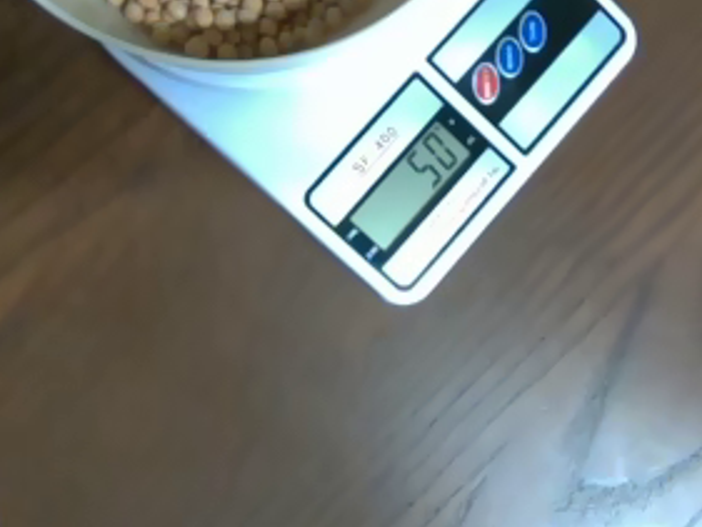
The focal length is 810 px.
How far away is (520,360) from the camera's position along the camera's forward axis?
33.3cm

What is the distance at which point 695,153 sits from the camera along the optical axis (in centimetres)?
34.1

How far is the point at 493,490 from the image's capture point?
1.085 feet

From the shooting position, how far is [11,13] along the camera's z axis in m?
0.324

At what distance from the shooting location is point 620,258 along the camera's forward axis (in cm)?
33.7

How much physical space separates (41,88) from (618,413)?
0.269 m

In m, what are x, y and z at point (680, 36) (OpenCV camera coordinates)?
(0.143, -0.098, 0.342)

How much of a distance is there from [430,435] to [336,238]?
0.090 m

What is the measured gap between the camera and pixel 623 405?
335mm

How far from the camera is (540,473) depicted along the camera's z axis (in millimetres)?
332

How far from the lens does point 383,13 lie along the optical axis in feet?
0.825

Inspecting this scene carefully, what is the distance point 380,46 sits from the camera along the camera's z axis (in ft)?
1.017

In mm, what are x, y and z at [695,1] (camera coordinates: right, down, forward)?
(150, -114, 343)

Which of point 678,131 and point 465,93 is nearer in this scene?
point 465,93

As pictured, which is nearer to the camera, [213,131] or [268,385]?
[213,131]

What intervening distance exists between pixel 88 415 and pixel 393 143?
0.521 ft

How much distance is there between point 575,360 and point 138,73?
208mm

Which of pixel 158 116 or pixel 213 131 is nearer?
pixel 213 131

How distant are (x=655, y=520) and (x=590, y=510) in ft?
0.092

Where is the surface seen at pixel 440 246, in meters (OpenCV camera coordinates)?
(0.035, -0.007, 0.316)

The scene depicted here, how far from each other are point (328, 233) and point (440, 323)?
0.061 m
